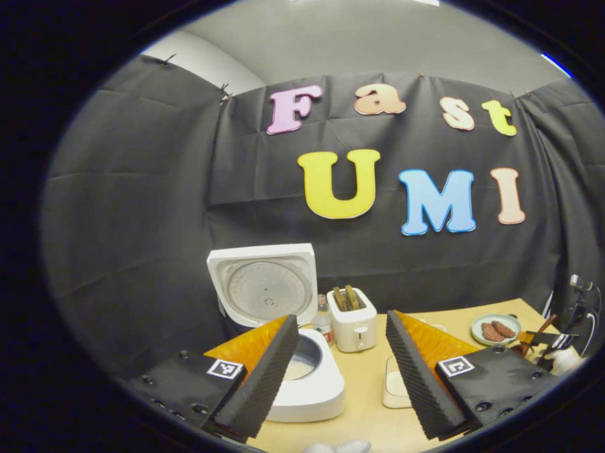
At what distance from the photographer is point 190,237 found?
3.031ft

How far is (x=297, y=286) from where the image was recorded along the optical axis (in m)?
0.497

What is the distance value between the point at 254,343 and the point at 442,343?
0.363 ft

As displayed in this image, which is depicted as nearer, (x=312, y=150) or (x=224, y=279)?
(x=224, y=279)

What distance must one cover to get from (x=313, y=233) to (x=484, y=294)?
0.961m

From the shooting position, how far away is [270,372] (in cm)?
7.7

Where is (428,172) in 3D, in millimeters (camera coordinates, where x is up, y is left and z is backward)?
(281, -544, -727)

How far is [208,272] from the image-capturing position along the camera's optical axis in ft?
3.284

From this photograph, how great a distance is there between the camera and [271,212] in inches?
38.24

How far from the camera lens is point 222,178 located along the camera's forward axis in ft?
3.457

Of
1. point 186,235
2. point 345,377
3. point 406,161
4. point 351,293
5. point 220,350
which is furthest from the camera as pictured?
point 186,235

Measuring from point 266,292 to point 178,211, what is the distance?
0.704 m

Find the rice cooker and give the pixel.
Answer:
[308,384]

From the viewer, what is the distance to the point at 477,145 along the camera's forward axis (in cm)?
62.0

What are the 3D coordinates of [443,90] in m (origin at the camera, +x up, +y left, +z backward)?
(0.856, -0.694, -0.625)

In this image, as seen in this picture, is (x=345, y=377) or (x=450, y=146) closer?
(x=345, y=377)

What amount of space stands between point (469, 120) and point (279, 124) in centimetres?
102.8

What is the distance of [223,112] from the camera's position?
1069mm
